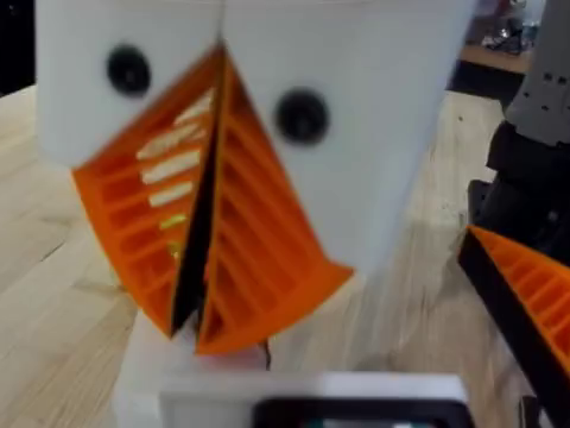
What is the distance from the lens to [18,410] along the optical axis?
0.27 m

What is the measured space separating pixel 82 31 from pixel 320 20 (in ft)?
0.19

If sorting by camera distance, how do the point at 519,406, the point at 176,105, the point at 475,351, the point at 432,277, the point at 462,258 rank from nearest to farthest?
1. the point at 176,105
2. the point at 462,258
3. the point at 519,406
4. the point at 475,351
5. the point at 432,277

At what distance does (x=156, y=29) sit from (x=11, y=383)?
0.29m

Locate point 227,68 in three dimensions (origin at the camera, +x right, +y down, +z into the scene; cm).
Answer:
(-1.4, -3.5, 10.3)

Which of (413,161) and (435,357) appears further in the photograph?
(435,357)

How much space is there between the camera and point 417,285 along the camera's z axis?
418 millimetres

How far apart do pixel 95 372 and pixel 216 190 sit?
249mm

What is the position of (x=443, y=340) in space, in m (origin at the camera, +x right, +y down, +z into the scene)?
(0.132, 0.105, 0.367)

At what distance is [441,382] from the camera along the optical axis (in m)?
0.10

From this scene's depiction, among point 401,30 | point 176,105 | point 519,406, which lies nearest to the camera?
point 401,30

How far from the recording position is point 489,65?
1554mm

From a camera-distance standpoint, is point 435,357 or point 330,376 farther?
point 435,357

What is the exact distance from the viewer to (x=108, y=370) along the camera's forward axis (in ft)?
1.00

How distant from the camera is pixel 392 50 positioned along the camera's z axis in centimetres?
8.7

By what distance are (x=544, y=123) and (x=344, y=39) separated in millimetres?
401

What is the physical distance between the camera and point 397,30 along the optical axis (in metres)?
0.09

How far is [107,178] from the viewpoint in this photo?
0.415ft

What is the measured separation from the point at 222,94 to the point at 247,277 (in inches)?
2.09

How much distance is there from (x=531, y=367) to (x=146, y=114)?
0.483 ft

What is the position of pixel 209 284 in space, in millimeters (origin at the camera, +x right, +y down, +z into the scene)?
(-23, 21, 130)

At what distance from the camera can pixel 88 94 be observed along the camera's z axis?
0.11 meters

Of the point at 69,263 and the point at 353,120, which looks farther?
the point at 69,263
